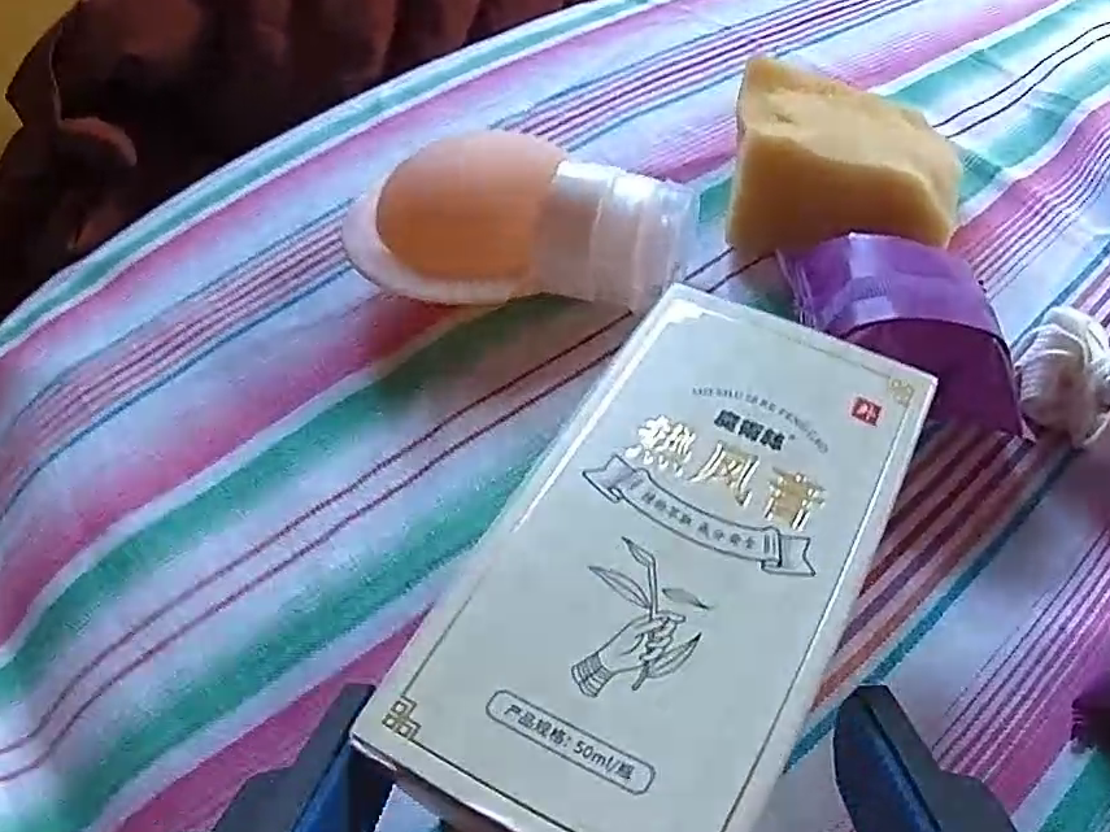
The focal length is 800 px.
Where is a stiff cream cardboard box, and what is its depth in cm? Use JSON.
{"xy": [613, 678], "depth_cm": 10.0}
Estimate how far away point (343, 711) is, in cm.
10.5
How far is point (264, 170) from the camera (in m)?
0.261
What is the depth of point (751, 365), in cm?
12.9
